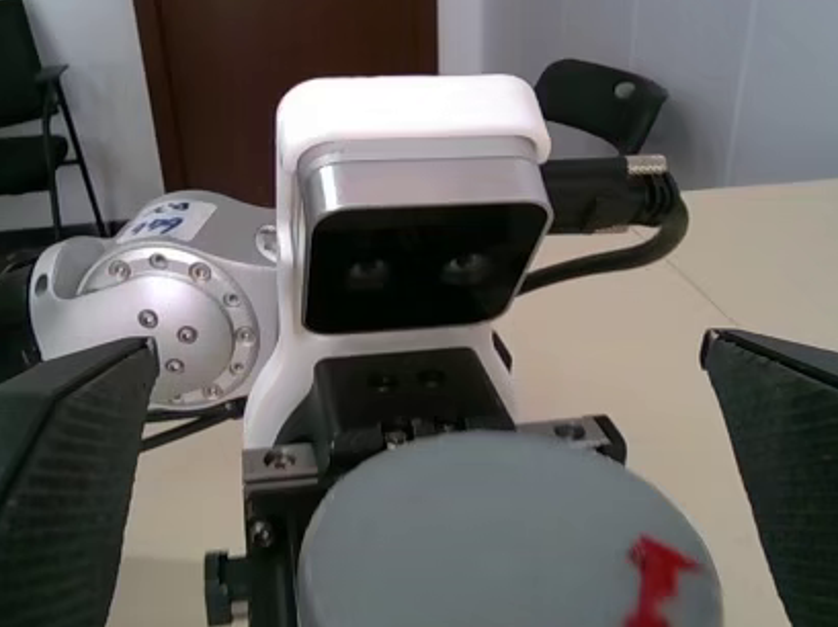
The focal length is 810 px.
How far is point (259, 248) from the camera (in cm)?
23.6
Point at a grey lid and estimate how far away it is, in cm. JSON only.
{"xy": [468, 589], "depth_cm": 7.6}
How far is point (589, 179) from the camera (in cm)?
16.8
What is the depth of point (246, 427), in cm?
16.9
